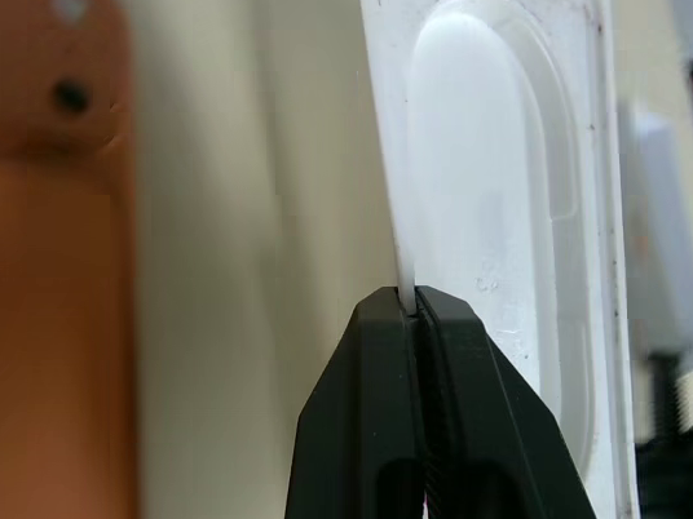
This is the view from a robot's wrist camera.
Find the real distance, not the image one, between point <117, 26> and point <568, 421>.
approximately 15.9 cm
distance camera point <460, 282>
approximately 13.5 cm
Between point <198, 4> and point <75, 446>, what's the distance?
approximately 11.7 cm
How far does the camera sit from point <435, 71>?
approximately 13.5 cm
